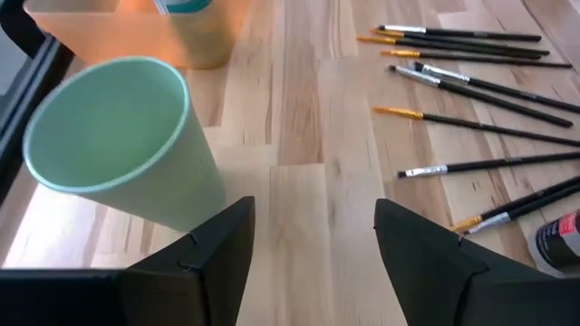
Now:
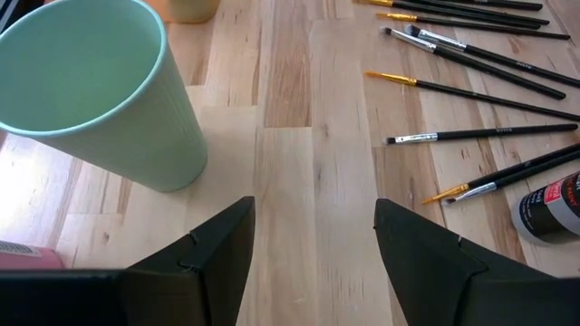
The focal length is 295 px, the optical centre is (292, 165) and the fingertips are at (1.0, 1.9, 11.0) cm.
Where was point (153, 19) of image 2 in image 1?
[177, 80]
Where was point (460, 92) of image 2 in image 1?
[467, 124]
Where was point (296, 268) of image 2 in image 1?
[314, 306]
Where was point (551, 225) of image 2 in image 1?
[568, 258]
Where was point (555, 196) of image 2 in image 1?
[569, 229]
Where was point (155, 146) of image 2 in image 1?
[178, 193]
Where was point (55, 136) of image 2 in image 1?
[95, 191]
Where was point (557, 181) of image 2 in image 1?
[571, 213]
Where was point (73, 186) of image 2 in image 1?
[99, 228]
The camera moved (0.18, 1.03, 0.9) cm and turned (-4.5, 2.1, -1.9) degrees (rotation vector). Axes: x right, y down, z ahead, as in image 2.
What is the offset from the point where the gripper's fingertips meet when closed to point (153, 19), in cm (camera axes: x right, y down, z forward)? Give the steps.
Match in image 1: (177, 80)
Lens distortion: small
Corrected for the turn = (177, 80) rotated by (4.5, -2.1, 1.9) degrees = (164, 49)
Disparity in y = 49 - 19 = 30 px
Pixels from centre = 49 - 165 = -116 px
Depth = (focal length * move down - pixels from centre * move ahead) / disparity = (295 * 1.03 - (-116) * 0.9) / 30 = (303.85 - (-104.4)) / 30 = 408.25 / 30 = 13.6 cm
Right of the camera = (x - centre x) * depth / focal length = (153 - 292) * 13.6 / 295 = -6.4 cm
Down from the camera = (y - centre y) * depth / focal length = (19 - 165) * 13.6 / 295 = -6.7 cm
From the fingertips = (right, down, depth) - fingertips = (-6.4, -6.7, 13.6) - (1.0, 1.9, 11.0) = (-7.4, -8.6, 2.6) cm
Is that point where the fingertips would close? no
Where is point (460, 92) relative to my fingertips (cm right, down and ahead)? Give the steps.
Match in image 1: (467, 124)
Lens distortion: small
Corrected for the turn = (467, 124) rotated by (4.5, -2.1, 1.9) degrees = (456, 107)
Disparity in y = 107 - 92 = 15 px
Pixels from centre = 107 - 165 = -58 px
Depth = (focal length * move down - pixels from centre * move ahead) / disparity = (295 * 1.03 - (-58) * 0.9) / 15 = (303.85 - (-52.2)) / 15 = 356.05 / 15 = 23.7 cm
Right of the camera: about 13.7 cm
Down from the camera: about -5.9 cm
From the fingertips = (right, down, depth) - fingertips = (13.7, -5.9, 23.7) - (1.0, 1.9, 11.0) = (12.7, -7.8, 12.7) cm
Is that point where the fingertips would close? no
